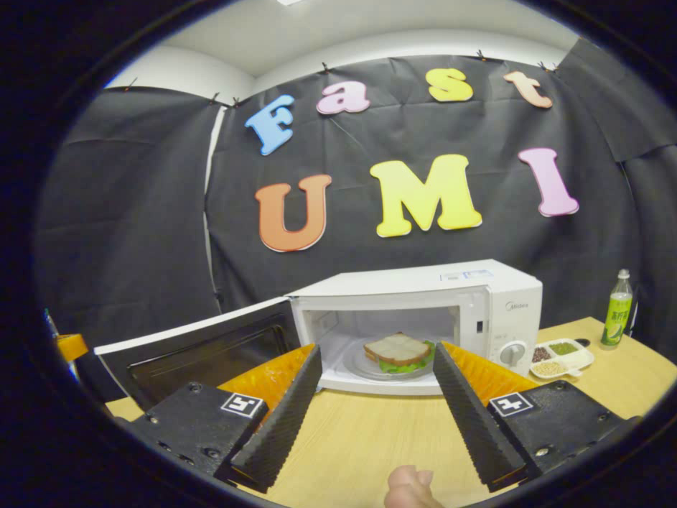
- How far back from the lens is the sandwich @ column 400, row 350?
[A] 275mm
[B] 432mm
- [B] 432mm
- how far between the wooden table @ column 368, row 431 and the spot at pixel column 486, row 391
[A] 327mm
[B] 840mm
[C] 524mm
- [A] 327mm
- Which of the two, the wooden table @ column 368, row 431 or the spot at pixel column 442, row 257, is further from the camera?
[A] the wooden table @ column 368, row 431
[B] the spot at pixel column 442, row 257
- [B] the spot at pixel column 442, row 257
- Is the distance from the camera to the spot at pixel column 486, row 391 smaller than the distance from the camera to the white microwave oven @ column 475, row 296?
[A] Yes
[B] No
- [A] Yes
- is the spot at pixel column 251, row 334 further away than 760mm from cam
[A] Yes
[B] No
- [B] No
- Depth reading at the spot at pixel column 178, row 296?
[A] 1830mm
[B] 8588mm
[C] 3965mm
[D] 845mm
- [D] 845mm
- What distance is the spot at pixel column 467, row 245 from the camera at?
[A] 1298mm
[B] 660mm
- [B] 660mm
